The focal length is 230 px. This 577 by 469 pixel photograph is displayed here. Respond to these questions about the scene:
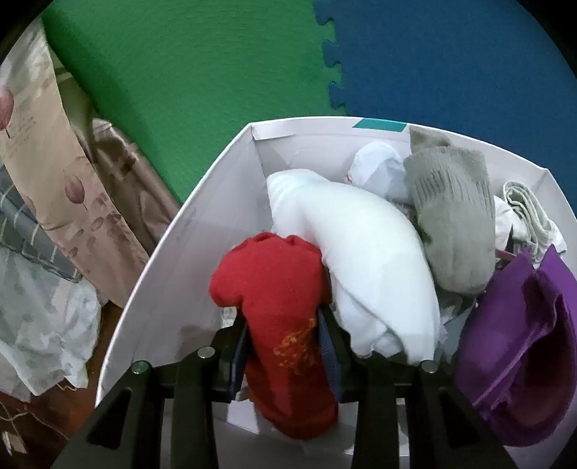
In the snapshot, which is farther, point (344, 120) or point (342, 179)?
point (342, 179)

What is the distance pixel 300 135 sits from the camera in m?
0.169

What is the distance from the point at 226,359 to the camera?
0.071m

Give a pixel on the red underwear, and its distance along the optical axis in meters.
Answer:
(276, 301), 0.098 meters

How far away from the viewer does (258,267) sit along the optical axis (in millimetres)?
106

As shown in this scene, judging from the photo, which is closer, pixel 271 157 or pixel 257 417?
pixel 257 417

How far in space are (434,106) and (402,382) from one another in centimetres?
36.9

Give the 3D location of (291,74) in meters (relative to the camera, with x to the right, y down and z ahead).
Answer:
(0.006, -0.259, 0.297)

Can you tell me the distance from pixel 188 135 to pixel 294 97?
0.879ft

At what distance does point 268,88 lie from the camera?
33.0 cm

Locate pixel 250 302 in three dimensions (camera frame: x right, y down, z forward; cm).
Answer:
(-1.7, 3.1, 9.8)

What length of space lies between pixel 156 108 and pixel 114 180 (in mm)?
271

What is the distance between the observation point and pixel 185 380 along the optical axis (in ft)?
0.182

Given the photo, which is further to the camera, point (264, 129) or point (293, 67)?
point (293, 67)

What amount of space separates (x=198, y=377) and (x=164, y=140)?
57.0cm

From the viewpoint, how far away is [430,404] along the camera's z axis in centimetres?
4.4

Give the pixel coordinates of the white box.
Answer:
(200, 231)

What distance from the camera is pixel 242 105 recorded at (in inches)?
14.62

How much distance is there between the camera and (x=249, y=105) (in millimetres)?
367
